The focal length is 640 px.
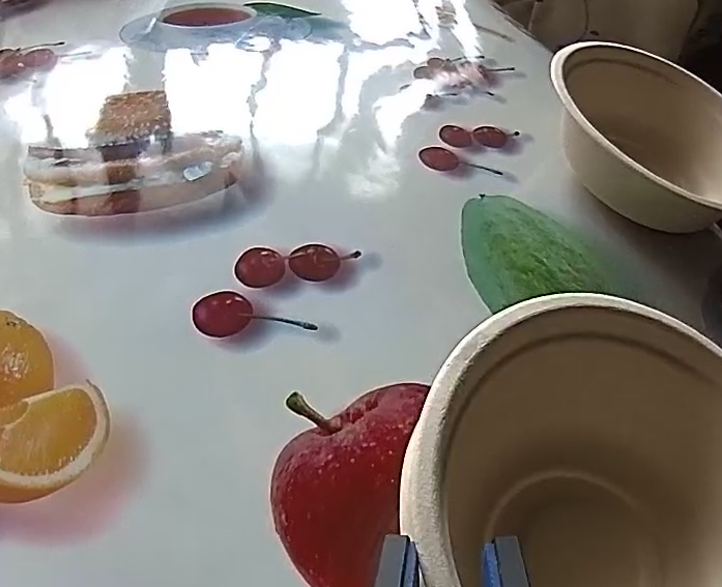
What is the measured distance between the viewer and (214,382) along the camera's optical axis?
0.192m

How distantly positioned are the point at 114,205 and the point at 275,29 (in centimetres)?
17.0

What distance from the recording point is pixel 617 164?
25.2 centimetres

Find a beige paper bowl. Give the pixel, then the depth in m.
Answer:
(615, 487), 0.178 m

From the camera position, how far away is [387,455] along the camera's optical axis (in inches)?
7.50

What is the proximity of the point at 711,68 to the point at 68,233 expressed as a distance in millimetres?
1011

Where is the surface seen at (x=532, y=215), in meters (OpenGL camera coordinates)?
(0.078, 0.037, -0.286)

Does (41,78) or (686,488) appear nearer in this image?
(686,488)

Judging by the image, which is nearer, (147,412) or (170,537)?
(170,537)

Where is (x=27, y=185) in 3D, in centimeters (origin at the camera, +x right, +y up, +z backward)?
(-13.2, 4.6, -22.6)

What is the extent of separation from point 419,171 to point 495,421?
15.6 centimetres

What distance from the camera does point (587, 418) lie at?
174mm

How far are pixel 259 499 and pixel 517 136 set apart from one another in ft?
0.777

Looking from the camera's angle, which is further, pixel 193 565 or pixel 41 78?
pixel 41 78

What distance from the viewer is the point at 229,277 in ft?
0.722

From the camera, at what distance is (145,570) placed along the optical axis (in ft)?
0.491

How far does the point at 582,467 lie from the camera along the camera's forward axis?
17.8 cm

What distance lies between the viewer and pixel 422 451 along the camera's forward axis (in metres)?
0.124
